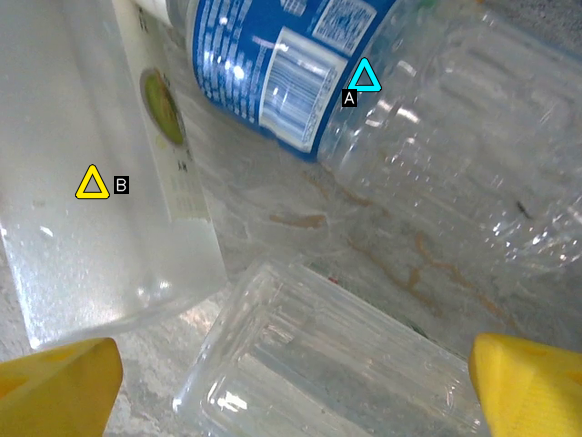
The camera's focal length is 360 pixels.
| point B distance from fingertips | 7.8 centimetres. |
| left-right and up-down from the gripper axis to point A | 1.7 centimetres to the right, then 6.7 centimetres up. |
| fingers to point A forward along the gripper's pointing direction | 2.5 centimetres. |
